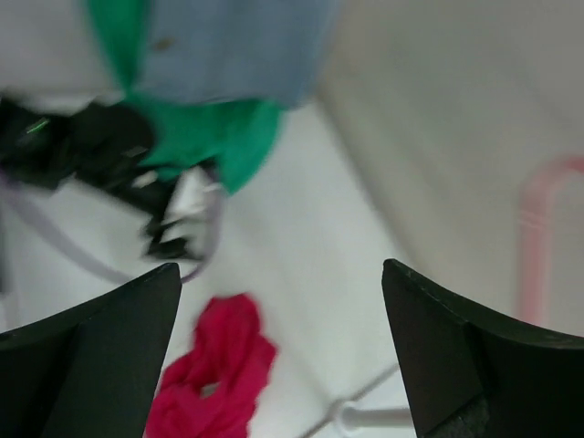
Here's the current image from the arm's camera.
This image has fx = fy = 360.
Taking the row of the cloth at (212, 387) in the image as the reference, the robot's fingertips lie above it.
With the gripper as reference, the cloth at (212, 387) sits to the left.
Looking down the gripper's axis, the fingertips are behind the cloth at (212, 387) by 0.066 metres.
